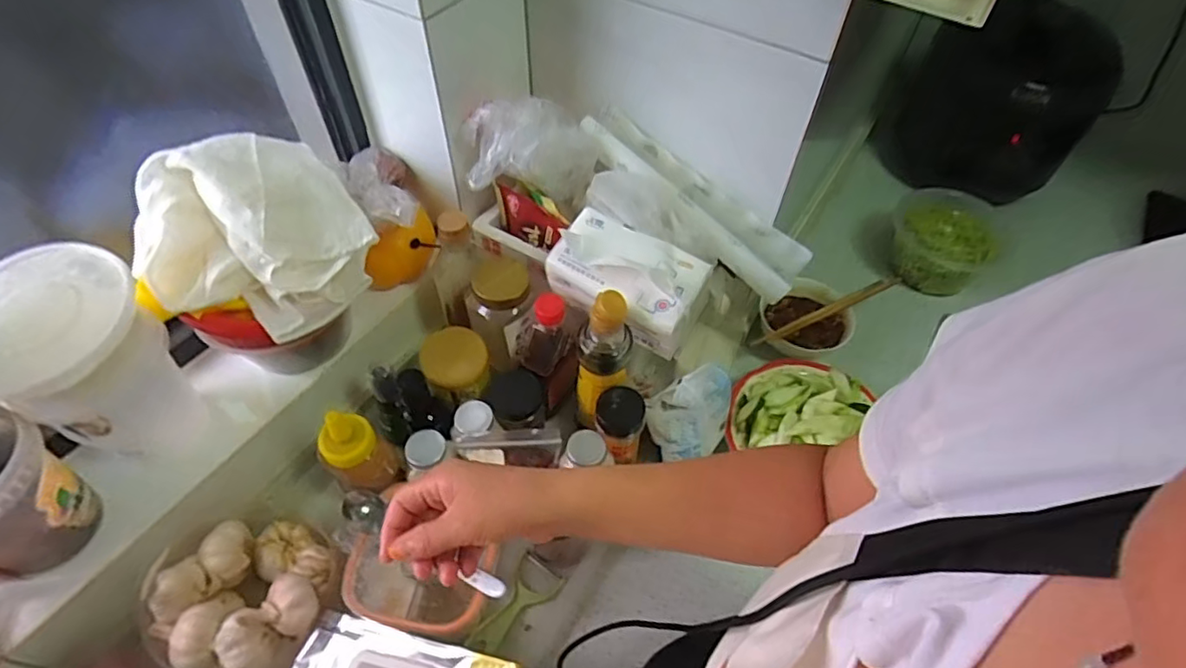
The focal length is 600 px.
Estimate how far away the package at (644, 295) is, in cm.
65.9
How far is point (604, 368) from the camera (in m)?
0.635
